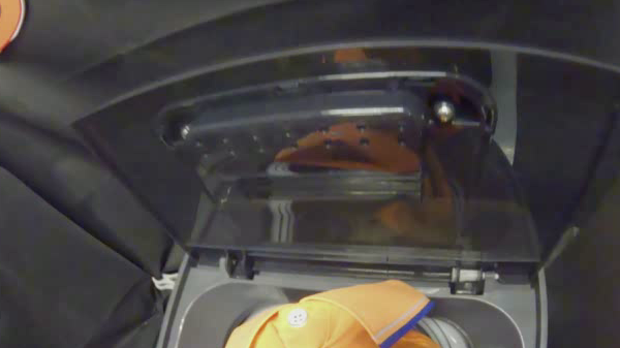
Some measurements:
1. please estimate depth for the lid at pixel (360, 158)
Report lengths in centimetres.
18.7 cm, roughly.
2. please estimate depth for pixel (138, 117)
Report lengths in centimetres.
19.1 cm, roughly.
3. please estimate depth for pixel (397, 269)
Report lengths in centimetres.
27.0 cm, roughly.
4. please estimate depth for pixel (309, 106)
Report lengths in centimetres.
16.7 cm, roughly.
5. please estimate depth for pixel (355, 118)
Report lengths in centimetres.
16.4 cm, roughly.
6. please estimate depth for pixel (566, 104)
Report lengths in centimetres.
12.6 cm, roughly.
